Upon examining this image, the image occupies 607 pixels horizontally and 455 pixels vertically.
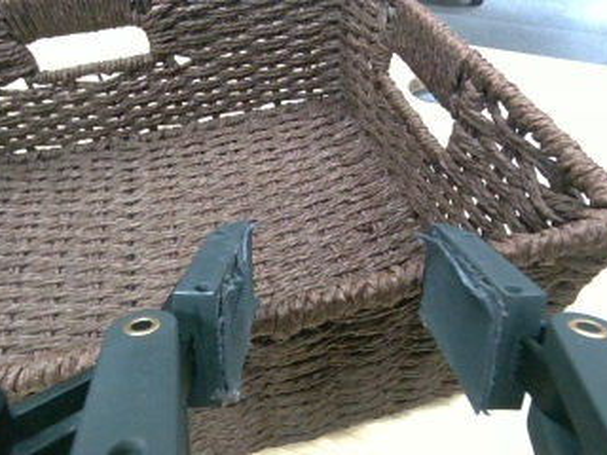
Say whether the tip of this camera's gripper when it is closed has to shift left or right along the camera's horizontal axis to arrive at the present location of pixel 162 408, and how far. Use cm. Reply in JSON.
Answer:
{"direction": "left", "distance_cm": 2.7}

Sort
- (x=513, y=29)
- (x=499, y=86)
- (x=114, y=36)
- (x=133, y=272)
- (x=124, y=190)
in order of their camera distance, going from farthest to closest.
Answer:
1. (x=513, y=29)
2. (x=114, y=36)
3. (x=124, y=190)
4. (x=133, y=272)
5. (x=499, y=86)

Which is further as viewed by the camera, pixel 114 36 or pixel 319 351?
pixel 114 36

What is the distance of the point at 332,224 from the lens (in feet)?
0.915

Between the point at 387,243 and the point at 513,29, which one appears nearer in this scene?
the point at 387,243

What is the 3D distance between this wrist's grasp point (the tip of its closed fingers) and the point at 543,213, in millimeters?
115

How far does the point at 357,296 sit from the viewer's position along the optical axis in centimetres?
11.0

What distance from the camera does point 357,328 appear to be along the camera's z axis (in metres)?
0.133

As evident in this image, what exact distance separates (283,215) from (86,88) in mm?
181

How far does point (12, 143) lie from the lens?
1.051 ft

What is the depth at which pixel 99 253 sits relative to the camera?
27.0 centimetres

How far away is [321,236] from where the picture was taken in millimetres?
273

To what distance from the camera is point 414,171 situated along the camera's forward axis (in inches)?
10.75

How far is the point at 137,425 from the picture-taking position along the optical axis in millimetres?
48

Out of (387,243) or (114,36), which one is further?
(114,36)

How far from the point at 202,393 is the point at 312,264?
0.188 m

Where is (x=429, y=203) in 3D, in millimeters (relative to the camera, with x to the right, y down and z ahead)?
(81, -15, 263)

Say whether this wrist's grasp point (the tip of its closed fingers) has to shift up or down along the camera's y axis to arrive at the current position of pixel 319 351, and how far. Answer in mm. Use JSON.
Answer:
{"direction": "down", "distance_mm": 38}

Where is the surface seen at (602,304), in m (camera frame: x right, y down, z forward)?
(0.172, 0.044, 0.235)

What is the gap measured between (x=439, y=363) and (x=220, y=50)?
0.268 meters

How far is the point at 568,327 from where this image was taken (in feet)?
0.215

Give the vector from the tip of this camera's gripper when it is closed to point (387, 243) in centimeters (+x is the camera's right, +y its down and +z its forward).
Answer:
(4.6, 0.4, 15.6)

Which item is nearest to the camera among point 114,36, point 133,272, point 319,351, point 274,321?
point 274,321

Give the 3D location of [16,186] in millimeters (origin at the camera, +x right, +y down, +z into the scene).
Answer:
(-216, -31, 308)

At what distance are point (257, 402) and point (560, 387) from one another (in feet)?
0.407

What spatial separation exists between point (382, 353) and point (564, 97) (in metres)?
0.321

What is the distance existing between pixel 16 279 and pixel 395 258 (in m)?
0.240
